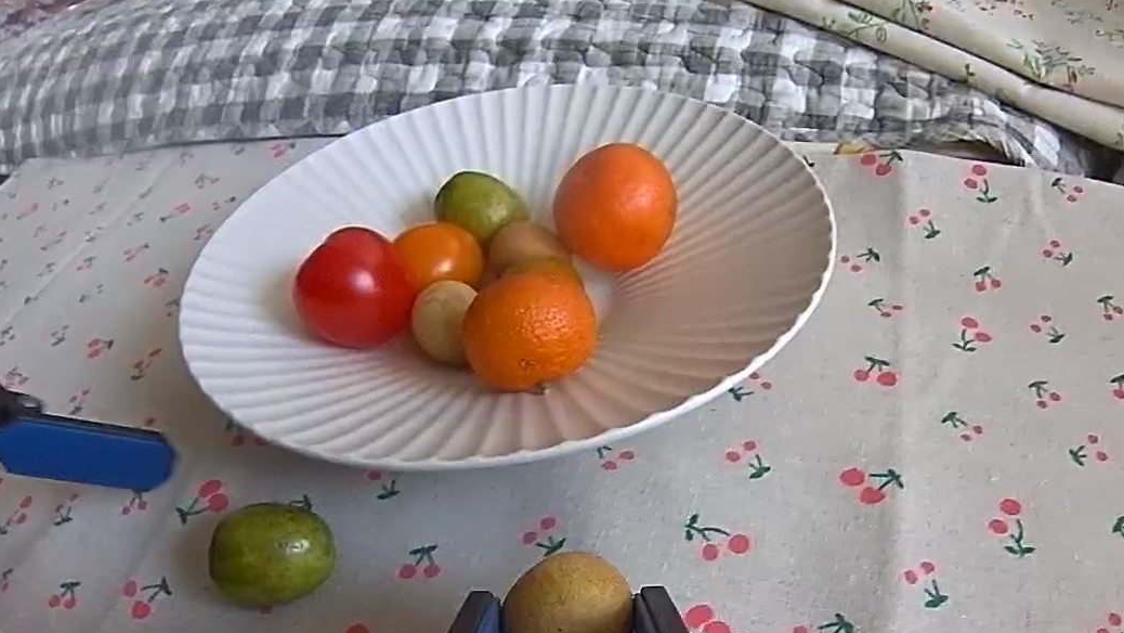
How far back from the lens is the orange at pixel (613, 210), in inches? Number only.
10.1
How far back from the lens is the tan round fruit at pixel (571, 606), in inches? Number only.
5.2
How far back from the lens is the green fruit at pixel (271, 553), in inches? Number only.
7.7
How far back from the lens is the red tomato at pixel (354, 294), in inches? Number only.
9.5
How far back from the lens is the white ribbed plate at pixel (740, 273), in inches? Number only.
9.7
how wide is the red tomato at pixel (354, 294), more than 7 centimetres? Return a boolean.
False
